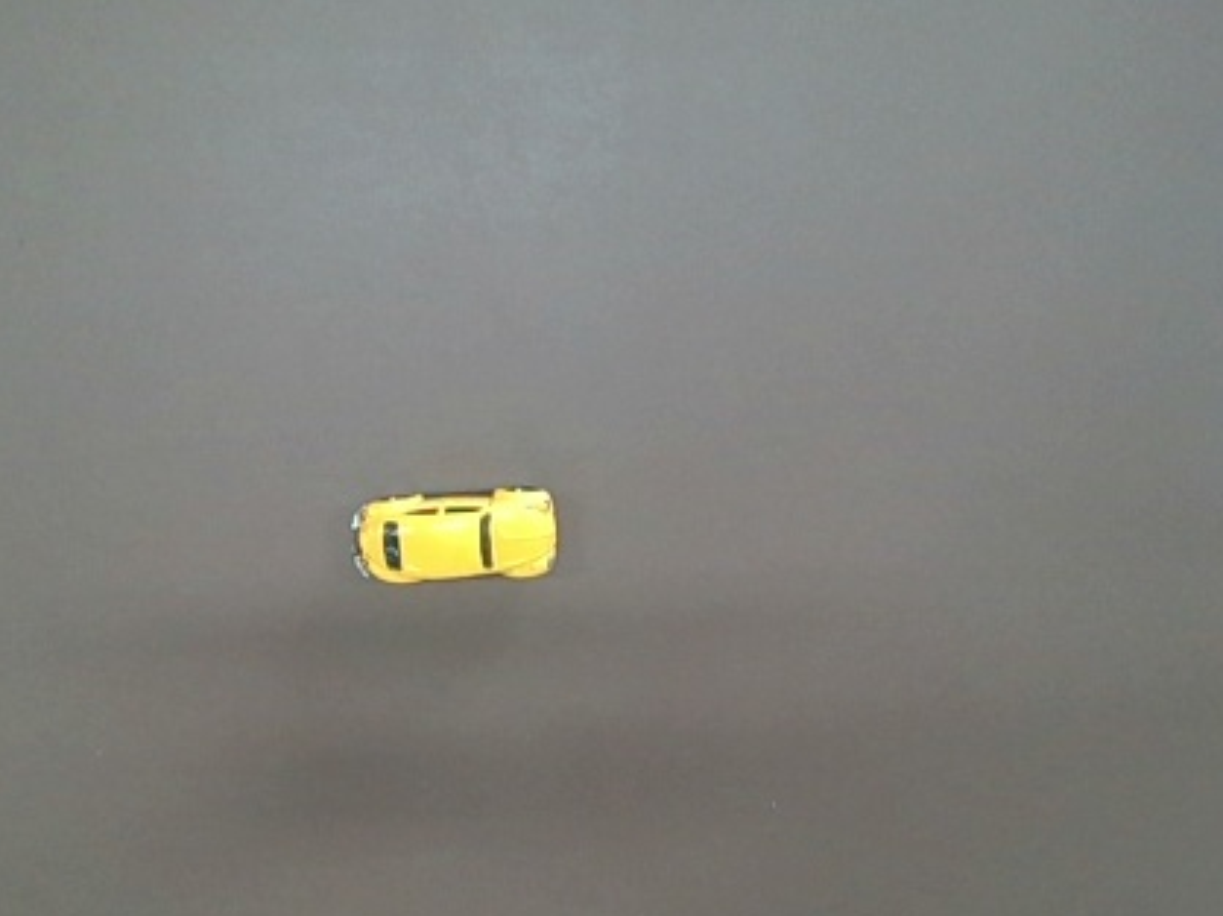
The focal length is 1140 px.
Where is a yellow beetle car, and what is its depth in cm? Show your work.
Location: (425, 537)
Edges: (355, 540), (557, 531)
Size in pixels = √((557 - 355)² + (540 - 531)²) = 202 px
Real size ≈ 10.8 cm
Depth = focal length × real size / size in pixels = 1140 × 10.8 / 202 = 61.0 cm
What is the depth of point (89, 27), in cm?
57.5
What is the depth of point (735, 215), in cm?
59.2
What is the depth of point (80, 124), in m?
0.585
